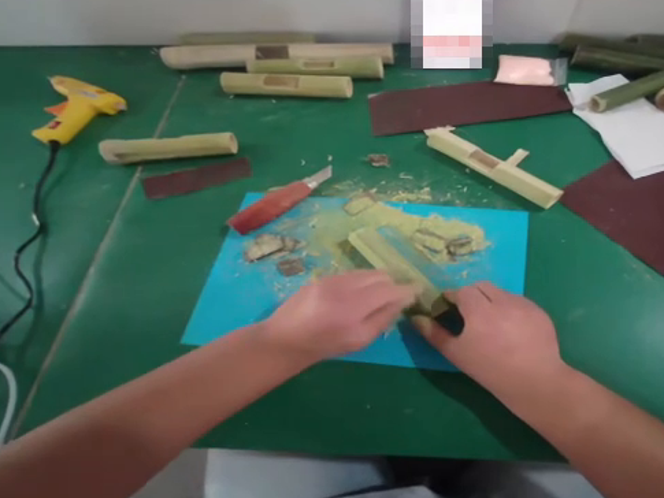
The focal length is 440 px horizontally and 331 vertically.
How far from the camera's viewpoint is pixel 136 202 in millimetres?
524

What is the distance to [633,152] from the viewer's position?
40.6 centimetres

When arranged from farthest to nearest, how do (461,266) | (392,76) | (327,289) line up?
(392,76) > (461,266) > (327,289)

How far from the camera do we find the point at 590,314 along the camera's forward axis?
1.137ft

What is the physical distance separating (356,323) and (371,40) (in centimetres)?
45.8

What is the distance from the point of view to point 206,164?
0.533 m

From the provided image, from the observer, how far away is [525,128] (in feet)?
1.511

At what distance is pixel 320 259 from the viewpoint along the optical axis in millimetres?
437

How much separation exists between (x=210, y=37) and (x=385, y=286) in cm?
51.0

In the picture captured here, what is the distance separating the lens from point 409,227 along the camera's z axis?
0.427m

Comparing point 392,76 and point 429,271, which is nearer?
point 429,271

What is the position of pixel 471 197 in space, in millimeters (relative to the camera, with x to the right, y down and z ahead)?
(143, -72, 430)

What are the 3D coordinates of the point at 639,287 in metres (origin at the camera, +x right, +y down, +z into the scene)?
(0.278, 0.046, 0.348)

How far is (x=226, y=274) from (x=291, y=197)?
0.119m

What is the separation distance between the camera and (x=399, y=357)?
1.210 feet

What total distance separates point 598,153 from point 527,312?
0.889ft

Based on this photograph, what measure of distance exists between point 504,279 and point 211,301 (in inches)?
10.89

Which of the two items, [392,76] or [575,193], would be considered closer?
[575,193]

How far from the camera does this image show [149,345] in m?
0.436

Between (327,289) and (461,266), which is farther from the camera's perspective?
(461,266)

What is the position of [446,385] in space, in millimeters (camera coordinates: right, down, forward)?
(95, 152, 350)

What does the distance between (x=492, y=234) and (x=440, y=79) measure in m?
0.288

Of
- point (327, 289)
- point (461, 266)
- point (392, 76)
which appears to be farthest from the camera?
point (392, 76)
